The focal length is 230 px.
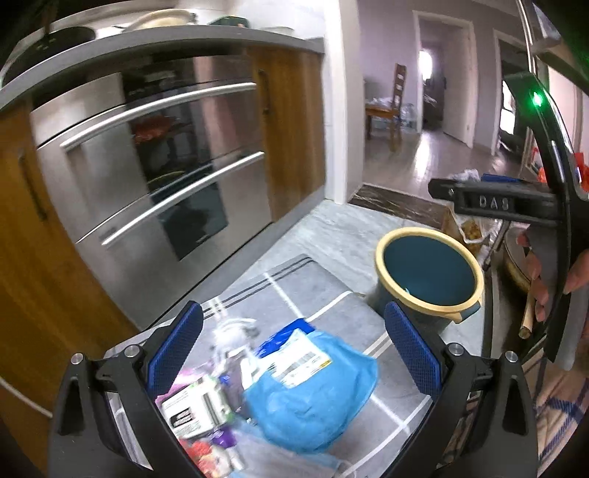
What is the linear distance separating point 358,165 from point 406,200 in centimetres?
33.2

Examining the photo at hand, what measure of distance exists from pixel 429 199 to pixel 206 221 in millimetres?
1179

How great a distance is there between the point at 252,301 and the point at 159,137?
397mm

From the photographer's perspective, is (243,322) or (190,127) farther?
(190,127)

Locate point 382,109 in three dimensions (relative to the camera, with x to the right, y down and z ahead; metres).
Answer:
(0.842, -1.227, 1.728)

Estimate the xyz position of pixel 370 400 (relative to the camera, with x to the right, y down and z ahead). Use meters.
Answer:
(0.113, 0.229, 0.251)

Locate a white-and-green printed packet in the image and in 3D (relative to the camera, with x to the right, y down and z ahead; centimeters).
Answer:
(194,404), at (-12.6, 21.3, 21.8)

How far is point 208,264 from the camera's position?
0.640 m

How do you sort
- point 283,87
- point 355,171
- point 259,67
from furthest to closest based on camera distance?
point 355,171, point 283,87, point 259,67

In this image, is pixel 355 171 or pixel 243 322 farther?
pixel 355 171

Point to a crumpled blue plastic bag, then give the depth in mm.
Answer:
(312, 401), 216 mm

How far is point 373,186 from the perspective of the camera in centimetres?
128.6

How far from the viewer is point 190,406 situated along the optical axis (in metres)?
0.218

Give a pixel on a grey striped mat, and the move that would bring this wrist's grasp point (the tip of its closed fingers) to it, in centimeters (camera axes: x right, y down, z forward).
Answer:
(324, 291), offset (6.4, 6.2, 29.3)

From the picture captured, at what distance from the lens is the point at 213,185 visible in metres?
0.565

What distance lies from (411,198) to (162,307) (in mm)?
1278

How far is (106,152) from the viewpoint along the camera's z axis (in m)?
0.300

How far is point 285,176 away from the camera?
82.5cm

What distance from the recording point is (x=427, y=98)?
2837 mm

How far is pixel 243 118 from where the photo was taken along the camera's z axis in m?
0.564
